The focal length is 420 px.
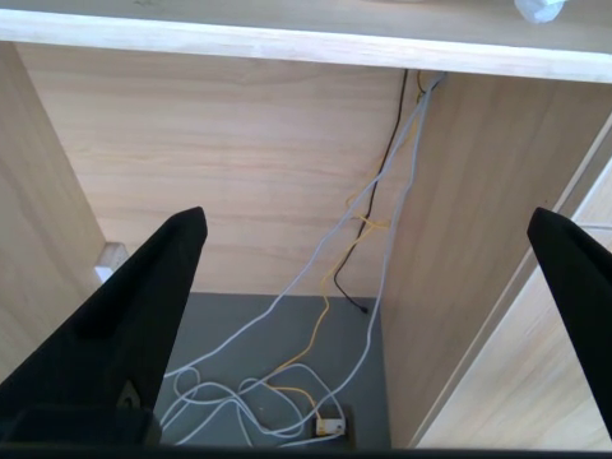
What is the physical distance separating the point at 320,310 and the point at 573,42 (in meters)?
1.056

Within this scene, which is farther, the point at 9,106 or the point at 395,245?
the point at 395,245

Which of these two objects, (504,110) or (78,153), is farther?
(78,153)

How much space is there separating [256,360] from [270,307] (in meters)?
0.157

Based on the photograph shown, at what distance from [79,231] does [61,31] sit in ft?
2.882

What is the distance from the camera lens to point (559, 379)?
0.540 meters

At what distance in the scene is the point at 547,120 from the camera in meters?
0.398

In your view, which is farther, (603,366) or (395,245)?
(395,245)

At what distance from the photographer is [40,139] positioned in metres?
0.881

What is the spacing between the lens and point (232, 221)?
107.5cm

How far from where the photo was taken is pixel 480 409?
24.99 inches

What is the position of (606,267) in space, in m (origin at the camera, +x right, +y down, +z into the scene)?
(0.071, 0.009, 0.096)

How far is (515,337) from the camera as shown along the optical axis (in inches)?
18.81

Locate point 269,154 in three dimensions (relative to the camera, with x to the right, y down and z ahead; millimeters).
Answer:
(-74, -158, 934)

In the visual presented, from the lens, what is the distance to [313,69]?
2.625 feet

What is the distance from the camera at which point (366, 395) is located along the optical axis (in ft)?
3.533

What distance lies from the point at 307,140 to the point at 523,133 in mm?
514

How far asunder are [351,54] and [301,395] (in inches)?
39.05

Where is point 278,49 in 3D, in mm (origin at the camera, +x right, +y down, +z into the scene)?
(-14, -95, 230)

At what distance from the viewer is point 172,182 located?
100.4cm

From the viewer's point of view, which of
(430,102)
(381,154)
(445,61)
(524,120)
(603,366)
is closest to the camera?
(603,366)

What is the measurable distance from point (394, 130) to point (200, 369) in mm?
767

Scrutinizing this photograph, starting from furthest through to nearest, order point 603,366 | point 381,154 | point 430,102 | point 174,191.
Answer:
point 174,191 > point 381,154 > point 430,102 > point 603,366
